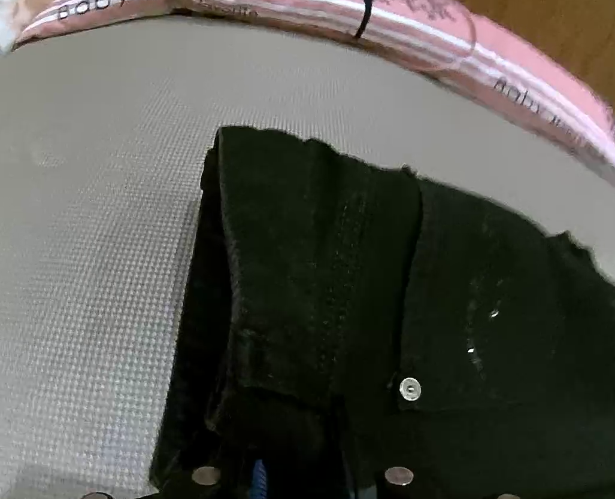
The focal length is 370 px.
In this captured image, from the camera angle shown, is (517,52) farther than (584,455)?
Yes

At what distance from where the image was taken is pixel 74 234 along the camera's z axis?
171 millimetres

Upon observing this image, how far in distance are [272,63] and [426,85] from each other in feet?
0.651

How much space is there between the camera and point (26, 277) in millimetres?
149

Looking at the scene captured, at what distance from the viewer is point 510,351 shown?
16.5 centimetres

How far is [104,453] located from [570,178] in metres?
0.577

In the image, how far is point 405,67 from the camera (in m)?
0.434

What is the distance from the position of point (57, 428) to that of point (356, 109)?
1.069ft

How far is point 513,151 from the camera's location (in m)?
0.388

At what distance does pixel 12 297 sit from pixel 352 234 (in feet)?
0.552

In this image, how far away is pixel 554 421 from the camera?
15.3cm

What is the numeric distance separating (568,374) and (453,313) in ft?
0.332

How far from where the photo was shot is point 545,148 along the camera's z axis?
0.448m

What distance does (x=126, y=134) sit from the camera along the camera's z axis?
0.750 ft

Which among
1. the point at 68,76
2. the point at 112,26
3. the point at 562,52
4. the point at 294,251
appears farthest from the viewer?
the point at 562,52

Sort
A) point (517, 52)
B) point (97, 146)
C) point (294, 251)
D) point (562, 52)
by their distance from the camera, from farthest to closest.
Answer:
1. point (562, 52)
2. point (517, 52)
3. point (97, 146)
4. point (294, 251)

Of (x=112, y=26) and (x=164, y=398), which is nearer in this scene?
(x=164, y=398)

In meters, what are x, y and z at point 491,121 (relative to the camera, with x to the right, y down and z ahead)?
(0.238, -0.177, 0.423)

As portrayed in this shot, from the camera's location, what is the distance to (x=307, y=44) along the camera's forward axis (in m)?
0.396

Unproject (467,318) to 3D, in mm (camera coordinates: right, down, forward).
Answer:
(77, 31, 163)

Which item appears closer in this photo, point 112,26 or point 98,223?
point 98,223

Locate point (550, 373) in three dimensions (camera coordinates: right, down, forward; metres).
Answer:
(0.140, 0.064, 0.169)

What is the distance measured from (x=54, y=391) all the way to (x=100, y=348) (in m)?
0.030
